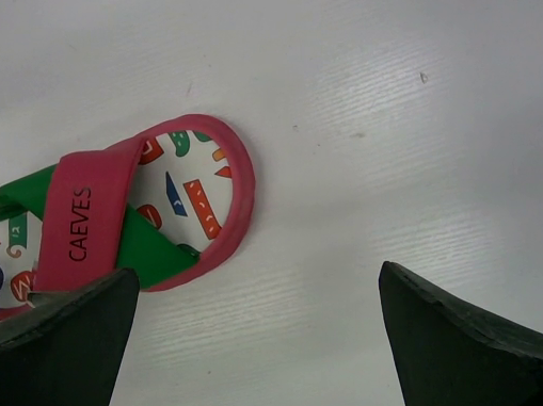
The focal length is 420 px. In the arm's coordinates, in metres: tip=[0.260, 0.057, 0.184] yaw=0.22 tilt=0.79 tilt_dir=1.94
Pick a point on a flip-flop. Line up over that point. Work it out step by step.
Flip-flop: pixel (157, 204)
Going straight down, the gripper lands at: (298, 225)
Gap right in the picture ≈ -0.092 m
Gap up in the picture ≈ 0.018 m
Picture right, in the arm's axes = (cos(yaw), sin(yaw)) = (cos(0.22), sin(0.22)) = (0.976, 0.218)
Picture up, in the arm's axes = (-sin(yaw), cos(yaw)) = (-0.218, 0.976)
Move = gap right × picture right + gap up × picture up = -0.092 × (0.976, 0.218) + 0.018 × (-0.218, 0.976) = (-0.094, -0.002) m
Goal = tip + move = (0.260, 0.057) + (-0.094, -0.002) = (0.166, 0.055) m
Length of the move = √((-0.094)² + (-0.002)²) = 0.094 m
Already lined up (within 0.02 m)? 0.094 ≥ 0.02, so no
